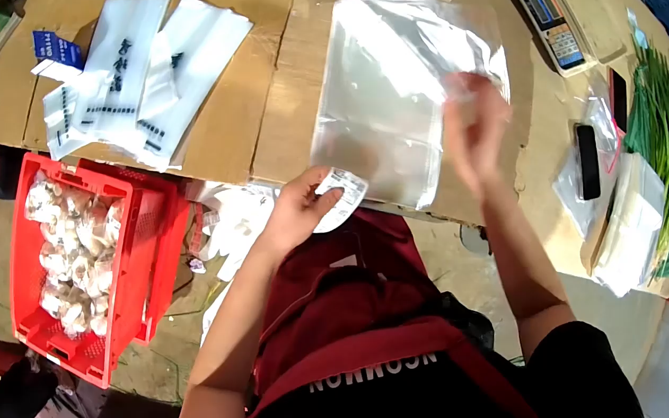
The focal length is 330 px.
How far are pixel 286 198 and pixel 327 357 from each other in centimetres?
20.1

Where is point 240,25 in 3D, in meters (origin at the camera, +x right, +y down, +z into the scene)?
(-0.144, -0.303, 0.455)

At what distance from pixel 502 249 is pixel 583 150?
44.8cm

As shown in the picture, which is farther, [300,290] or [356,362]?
[300,290]

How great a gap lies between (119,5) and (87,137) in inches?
10.39

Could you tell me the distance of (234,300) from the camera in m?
0.36

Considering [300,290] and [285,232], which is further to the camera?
[300,290]

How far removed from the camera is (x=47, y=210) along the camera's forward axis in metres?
0.64

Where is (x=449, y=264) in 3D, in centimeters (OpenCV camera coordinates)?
(58.1, 27.3, 155.5)

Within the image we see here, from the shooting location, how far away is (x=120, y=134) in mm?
439

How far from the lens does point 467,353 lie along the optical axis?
0.728ft

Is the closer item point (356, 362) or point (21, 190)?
point (356, 362)

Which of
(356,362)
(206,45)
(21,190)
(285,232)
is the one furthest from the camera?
(21,190)

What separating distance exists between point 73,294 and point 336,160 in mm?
956

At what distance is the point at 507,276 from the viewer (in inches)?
14.43

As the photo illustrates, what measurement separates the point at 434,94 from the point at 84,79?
61.0 centimetres

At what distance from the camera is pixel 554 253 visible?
0.60 m

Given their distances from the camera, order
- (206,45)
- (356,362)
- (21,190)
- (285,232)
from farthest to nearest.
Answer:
(21,190) > (206,45) > (285,232) > (356,362)

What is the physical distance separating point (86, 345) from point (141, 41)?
3.121ft

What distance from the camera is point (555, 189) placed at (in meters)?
0.58

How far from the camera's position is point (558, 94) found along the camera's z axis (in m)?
0.56

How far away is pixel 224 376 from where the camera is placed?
33.5cm

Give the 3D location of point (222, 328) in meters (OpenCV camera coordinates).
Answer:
(-0.131, 0.142, 0.352)
